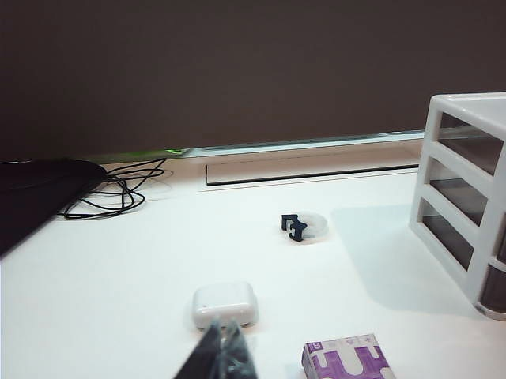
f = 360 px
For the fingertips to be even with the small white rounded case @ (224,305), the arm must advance 16.4 centimetres.
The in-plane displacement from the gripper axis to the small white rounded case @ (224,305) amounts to 2.3 centimetres to the left and 16.3 centimetres down.
